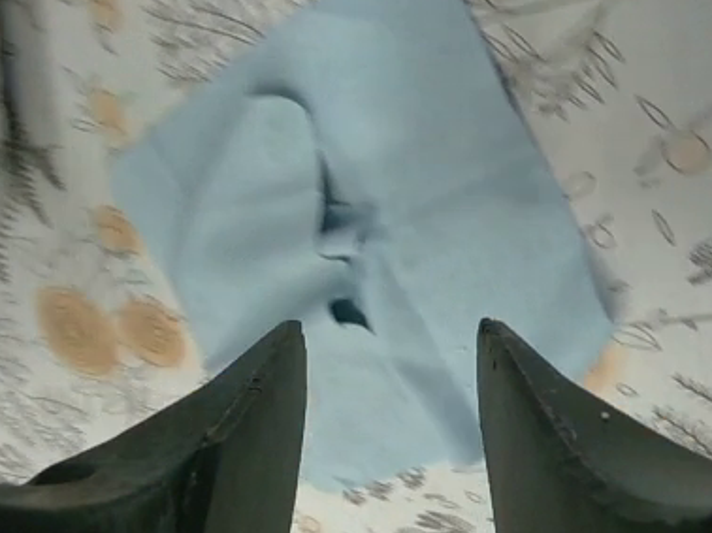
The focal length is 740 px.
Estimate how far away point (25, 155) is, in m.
0.258
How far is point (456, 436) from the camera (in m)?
0.221
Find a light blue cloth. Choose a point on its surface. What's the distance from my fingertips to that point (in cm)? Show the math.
Where the fingertips would meet: pixel (386, 343), depth ≈ 14.9 cm
Light blue cloth: pixel (356, 187), depth ≈ 20.2 cm
Forward = object depth - fingertip depth = 20.2 - 14.9 = 5.3 cm
Right of the fingertips ≈ -0.9 cm
Down from the fingertips ≈ -3.6 cm
Total distance = sqrt(forward^2 + right^2 + down^2) = sqrt(5.3^2 + (-0.9)^2 + (-3.6)^2) = 6.5 cm
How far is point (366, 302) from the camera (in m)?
0.211
